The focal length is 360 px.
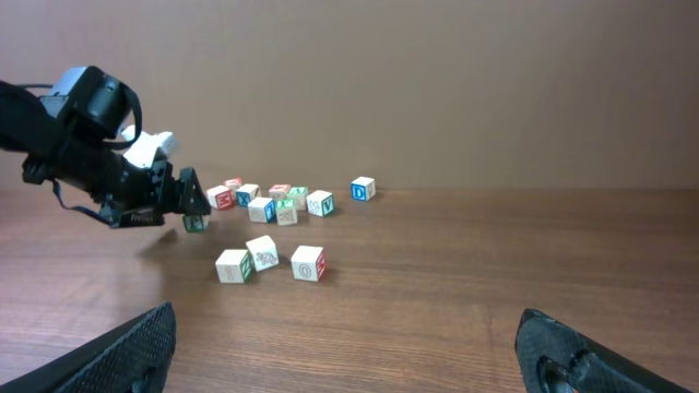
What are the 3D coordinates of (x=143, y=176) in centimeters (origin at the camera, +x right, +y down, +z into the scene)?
(-24.9, -2.4, 43.3)

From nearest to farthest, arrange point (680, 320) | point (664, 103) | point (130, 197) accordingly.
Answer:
point (680, 320)
point (130, 197)
point (664, 103)

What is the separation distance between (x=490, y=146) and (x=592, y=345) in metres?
0.546

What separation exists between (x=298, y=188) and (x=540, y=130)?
39.4 cm

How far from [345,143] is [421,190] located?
0.154 meters

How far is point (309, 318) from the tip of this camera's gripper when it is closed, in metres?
0.283

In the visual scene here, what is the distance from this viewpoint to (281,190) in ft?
1.959

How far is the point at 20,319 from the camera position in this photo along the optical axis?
394mm

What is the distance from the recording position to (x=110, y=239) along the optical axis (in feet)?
1.798

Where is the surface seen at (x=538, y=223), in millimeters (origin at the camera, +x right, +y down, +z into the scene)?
(267, 38, 489)

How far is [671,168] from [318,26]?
0.583 metres

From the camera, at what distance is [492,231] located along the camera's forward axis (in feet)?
1.570

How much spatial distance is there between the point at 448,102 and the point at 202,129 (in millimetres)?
436

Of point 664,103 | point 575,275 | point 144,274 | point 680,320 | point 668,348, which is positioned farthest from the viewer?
point 664,103

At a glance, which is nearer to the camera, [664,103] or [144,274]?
[144,274]

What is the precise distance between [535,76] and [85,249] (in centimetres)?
71.6

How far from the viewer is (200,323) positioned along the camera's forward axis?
14.39 inches

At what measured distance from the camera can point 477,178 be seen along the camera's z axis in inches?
23.66

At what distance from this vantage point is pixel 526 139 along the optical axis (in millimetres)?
558

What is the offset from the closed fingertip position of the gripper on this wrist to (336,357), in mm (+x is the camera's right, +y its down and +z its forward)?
(-8, 109, 219)

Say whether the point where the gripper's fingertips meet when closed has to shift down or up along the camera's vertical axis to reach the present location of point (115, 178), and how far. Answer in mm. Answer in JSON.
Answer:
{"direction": "up", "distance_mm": 54}

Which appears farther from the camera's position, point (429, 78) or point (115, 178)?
point (429, 78)

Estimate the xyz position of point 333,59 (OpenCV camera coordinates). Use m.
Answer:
(-0.020, -0.214, 0.557)

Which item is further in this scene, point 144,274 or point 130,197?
point 144,274

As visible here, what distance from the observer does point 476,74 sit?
53.0 centimetres

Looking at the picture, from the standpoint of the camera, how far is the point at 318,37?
21.49 inches

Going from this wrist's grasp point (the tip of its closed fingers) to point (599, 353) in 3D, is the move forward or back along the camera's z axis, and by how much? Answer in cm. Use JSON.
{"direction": "back", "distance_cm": 2.7}
